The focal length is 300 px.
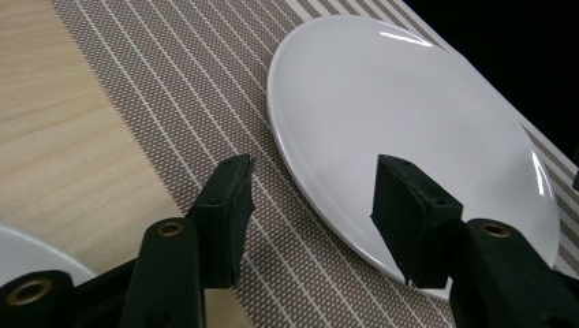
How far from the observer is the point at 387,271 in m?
0.114

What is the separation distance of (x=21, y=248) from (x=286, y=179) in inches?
4.09

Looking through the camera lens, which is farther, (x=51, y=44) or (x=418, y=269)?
(x=51, y=44)

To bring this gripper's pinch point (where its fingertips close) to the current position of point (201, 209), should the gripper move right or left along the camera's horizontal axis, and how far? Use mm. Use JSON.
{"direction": "left", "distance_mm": 31}

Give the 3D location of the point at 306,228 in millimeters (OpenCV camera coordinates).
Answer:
(8, 31, 144)

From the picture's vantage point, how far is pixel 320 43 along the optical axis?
198 millimetres

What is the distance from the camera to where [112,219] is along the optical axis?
0.387 feet

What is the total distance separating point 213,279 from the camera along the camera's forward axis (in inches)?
2.96

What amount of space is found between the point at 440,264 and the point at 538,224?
169 millimetres

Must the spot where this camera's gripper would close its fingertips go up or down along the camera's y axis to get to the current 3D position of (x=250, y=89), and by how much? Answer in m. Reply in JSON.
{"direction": "up", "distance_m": 0.052}

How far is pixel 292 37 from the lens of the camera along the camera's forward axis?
0.613 ft

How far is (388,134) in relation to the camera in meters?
0.196

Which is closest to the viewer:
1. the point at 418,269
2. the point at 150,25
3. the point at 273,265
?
the point at 418,269

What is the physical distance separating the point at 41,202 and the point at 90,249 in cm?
2.7

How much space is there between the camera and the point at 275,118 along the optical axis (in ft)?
0.501

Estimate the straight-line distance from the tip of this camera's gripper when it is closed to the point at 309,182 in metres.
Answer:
0.032

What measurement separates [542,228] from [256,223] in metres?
0.181

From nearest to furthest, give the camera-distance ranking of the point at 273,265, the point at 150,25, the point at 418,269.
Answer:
1. the point at 418,269
2. the point at 273,265
3. the point at 150,25

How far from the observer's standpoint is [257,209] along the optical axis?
5.54 inches

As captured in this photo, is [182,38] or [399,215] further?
[182,38]

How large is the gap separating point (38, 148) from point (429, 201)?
14.7cm

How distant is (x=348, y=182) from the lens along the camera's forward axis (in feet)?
0.536

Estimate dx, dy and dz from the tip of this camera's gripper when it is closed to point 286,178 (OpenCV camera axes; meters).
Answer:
(-0.011, 0.000, 0.041)

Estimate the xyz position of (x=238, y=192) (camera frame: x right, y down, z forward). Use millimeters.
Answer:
(-14, 7, 79)

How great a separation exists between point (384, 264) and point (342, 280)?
3.0cm

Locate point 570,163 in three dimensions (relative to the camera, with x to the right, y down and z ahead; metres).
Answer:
(0.247, -0.001, 0.260)
